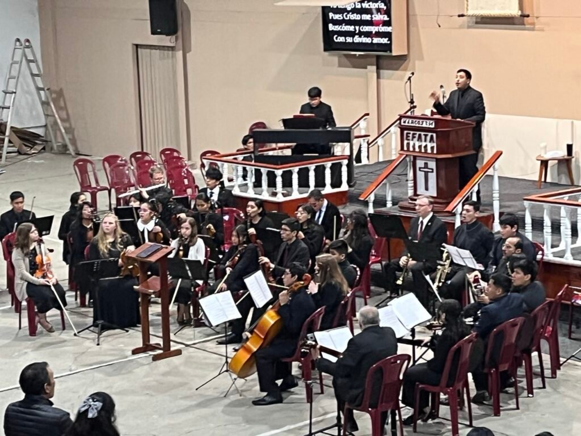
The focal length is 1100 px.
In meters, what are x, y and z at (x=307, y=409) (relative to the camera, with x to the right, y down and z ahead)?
(0.13, 1.53, 8.81)

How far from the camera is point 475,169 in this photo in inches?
487

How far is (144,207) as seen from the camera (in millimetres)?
11883

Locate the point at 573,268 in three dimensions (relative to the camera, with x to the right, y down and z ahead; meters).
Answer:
(2.67, 0.47, 10.35)

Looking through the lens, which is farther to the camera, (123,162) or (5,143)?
(5,143)

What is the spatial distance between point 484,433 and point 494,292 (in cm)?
342

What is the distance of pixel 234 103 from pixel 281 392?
10798 millimetres

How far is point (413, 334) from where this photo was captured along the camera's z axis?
8305 millimetres

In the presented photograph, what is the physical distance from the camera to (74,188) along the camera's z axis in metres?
19.5

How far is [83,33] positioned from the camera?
74.4 feet

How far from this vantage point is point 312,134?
1390 cm

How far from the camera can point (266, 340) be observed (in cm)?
887

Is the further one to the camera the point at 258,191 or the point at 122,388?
the point at 258,191

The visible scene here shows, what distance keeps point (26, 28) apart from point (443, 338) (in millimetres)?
17987

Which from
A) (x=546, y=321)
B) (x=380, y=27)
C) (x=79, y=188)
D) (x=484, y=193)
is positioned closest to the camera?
(x=546, y=321)

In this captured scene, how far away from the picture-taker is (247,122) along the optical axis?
753 inches

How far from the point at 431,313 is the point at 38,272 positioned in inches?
155

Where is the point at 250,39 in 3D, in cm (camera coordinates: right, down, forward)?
(-68, -305, 1883)

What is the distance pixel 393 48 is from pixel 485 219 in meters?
4.67

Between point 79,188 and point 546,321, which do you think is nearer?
point 546,321

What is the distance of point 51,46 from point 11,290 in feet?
41.9

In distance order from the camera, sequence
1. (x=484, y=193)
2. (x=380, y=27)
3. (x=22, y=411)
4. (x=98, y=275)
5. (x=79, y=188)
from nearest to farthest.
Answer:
(x=22, y=411)
(x=98, y=275)
(x=484, y=193)
(x=380, y=27)
(x=79, y=188)

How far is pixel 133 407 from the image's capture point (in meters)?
9.02
